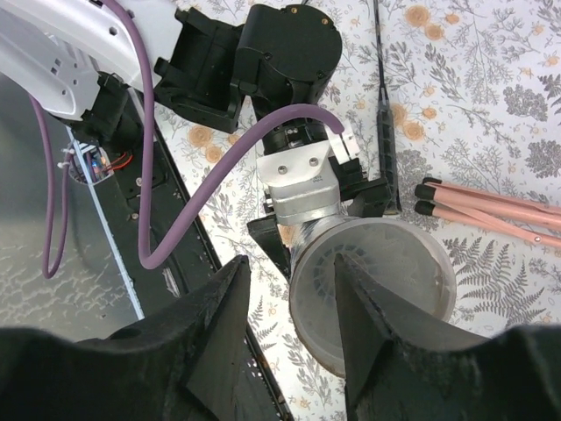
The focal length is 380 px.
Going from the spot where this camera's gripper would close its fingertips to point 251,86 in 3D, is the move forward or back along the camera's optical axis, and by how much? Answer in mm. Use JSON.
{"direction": "forward", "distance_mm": 138}

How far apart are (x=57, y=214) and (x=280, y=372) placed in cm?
42.3

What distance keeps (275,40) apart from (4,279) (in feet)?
1.92

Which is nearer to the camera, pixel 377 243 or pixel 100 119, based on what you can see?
pixel 377 243

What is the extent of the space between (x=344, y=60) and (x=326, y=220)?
0.47 m

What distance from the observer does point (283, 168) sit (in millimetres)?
238

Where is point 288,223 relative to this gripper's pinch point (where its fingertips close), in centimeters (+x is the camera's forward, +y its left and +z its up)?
(9.2, -0.1, 1.2)

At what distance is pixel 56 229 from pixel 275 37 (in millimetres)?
513

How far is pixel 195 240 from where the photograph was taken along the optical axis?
57.0cm

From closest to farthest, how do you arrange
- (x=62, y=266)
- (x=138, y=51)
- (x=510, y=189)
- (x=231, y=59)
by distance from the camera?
(x=138, y=51)
(x=231, y=59)
(x=510, y=189)
(x=62, y=266)

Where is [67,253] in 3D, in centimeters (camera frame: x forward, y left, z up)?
(59.1, 32.7, -6.7)

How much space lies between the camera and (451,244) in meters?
0.53

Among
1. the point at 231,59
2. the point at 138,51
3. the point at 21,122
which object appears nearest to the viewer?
the point at 138,51

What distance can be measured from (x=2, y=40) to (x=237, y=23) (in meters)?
0.39

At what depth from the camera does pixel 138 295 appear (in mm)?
561

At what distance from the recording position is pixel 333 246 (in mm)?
157

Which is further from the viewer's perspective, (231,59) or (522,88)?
(522,88)

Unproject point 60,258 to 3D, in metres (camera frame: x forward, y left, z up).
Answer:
(0.591, 0.337, -0.074)

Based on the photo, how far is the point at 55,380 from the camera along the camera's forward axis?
3.5cm

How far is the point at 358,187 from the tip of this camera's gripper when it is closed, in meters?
0.13

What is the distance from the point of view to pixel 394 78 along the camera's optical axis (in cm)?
59.5

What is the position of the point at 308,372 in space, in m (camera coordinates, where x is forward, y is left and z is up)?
(0.511, -0.038, -0.220)

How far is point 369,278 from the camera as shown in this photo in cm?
11.3

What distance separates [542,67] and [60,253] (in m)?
0.80

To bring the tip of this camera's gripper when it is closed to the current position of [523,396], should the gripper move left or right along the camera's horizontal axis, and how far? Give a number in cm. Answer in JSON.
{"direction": "right", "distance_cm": 1.6}

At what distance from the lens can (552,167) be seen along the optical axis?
53.3 centimetres

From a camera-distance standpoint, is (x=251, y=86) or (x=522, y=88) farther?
(x=522, y=88)
